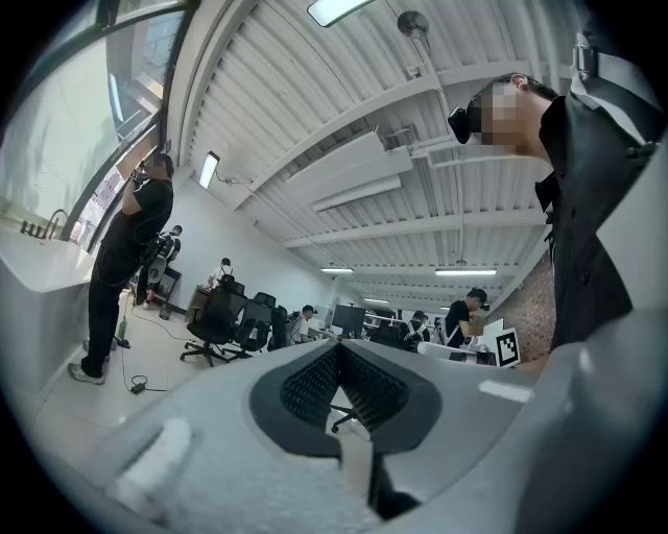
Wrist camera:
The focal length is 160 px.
(1) What's the depth to pixel (315,239), in m? Round it.
Solution: ~3.8 meters
(2) What distance separates pixel (357,321) from the camera, in m? Round it.
Solution: ~4.3 meters
(3) Estimate the distance that separates pixel (426,165) and pixel (472,201). (Unit: m) Round it.
Solution: ~0.9 meters
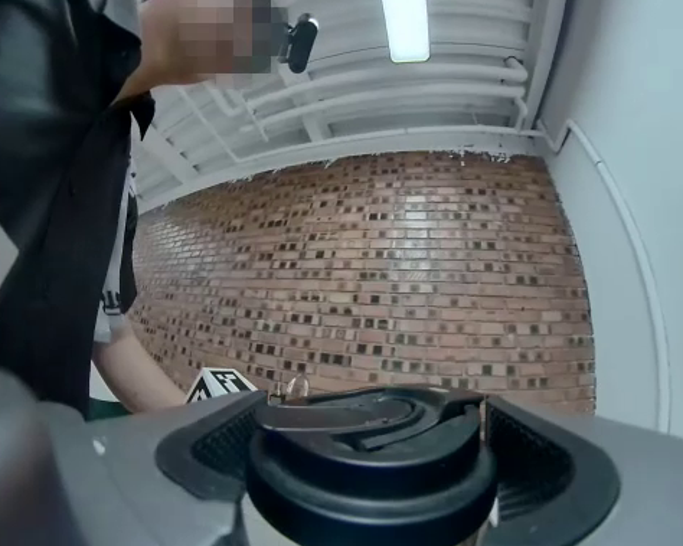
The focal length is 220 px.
(4) What's the depth to pixel (363,160), in m? Round it.
Solution: ~1.4 meters
(5) What distance separates pixel (356,123) from the camera, in m? Round it.
Solution: ~1.7 meters
(6) Estimate the distance that separates pixel (386,134) and pixel (526,333). (Unit: m) Round it.
Solution: ~1.4 meters
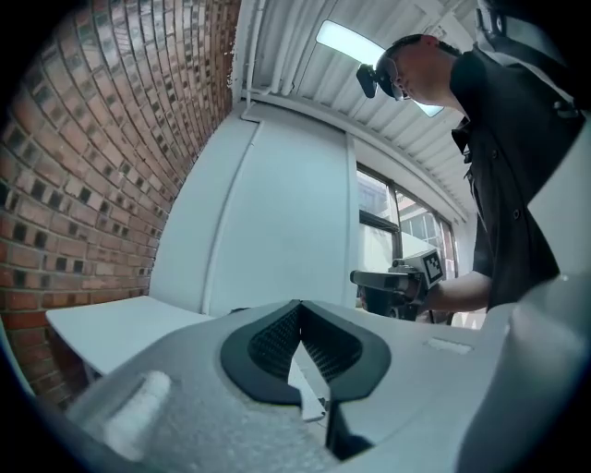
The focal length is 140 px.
(7) What's the depth to pixel (287,151), in m? Round it.
Solution: ~1.1 meters
(8) What distance separates pixel (329,213) from the camera, in m? Round it.
Solution: ~1.0 meters
(9) Estimate the distance that separates pixel (369,197) and pixel (399,138). (Unit: m) Round it.
Solution: ~0.9 meters
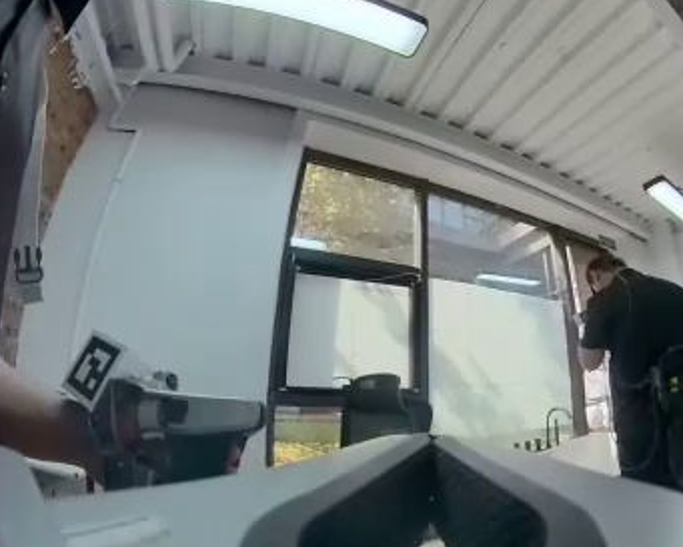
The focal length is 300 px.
(10) What's the depth to pixel (413,165), in m? Round it.
Solution: ~2.2 meters
(11) What distance separates pixel (551,237) from the camera, in m? Round it.
Solution: ~2.5 meters
(12) Estimate the distance that separates pixel (413,165) and pixel (203,387). (Unit: m) Round it.
Solution: ~1.9 meters
